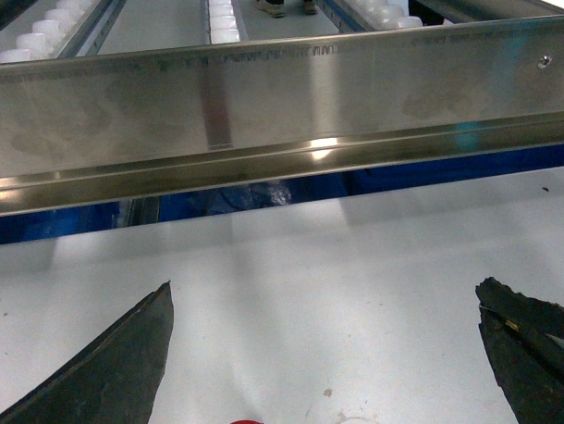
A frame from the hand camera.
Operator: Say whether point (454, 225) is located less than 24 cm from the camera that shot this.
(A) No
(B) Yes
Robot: (A) No
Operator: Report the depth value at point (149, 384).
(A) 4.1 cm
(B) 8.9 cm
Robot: (B) 8.9 cm
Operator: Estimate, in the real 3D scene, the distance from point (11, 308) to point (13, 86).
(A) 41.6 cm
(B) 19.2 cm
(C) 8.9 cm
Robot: (B) 19.2 cm
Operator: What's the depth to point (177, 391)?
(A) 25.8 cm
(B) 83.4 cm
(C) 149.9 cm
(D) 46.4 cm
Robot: (A) 25.8 cm
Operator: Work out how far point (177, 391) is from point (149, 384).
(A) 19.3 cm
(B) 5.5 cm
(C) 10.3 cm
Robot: (A) 19.3 cm
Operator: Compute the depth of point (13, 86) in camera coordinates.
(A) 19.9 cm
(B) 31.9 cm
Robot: (A) 19.9 cm
